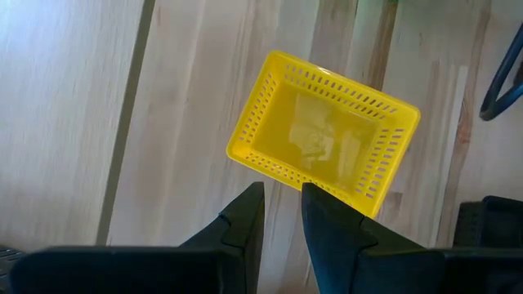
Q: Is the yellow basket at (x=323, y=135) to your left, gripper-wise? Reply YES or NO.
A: NO
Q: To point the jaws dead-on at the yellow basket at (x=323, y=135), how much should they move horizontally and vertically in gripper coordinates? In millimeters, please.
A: 58 right, 33 down
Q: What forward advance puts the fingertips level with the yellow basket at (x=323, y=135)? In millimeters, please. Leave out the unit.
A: 195
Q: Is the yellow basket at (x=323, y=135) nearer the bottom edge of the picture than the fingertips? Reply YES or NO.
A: NO
